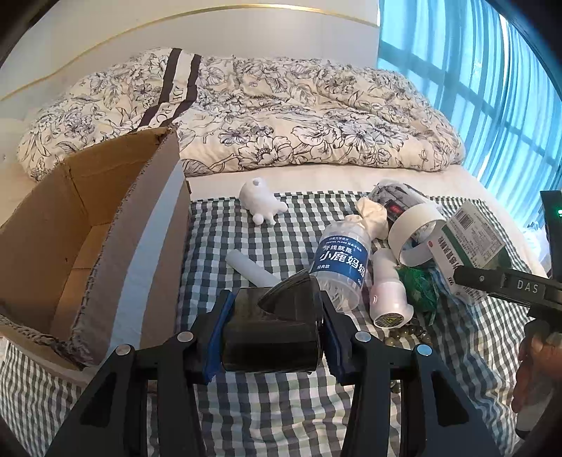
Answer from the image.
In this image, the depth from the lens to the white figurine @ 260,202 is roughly 30.8 centimeters.
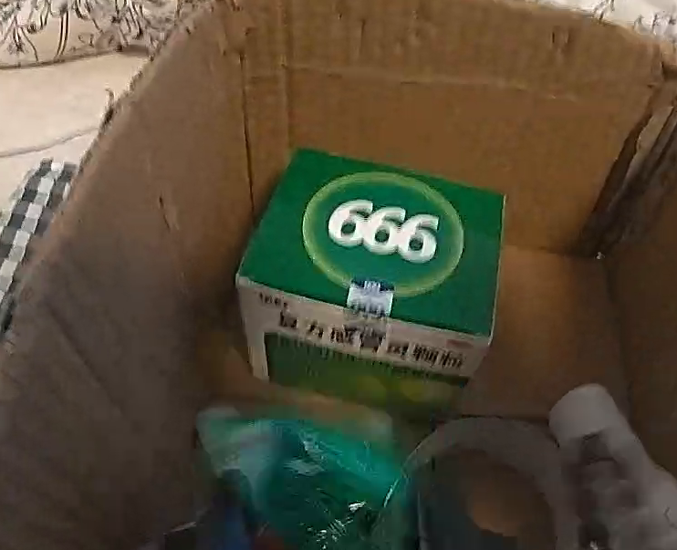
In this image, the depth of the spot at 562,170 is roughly 25.6 centimeters.
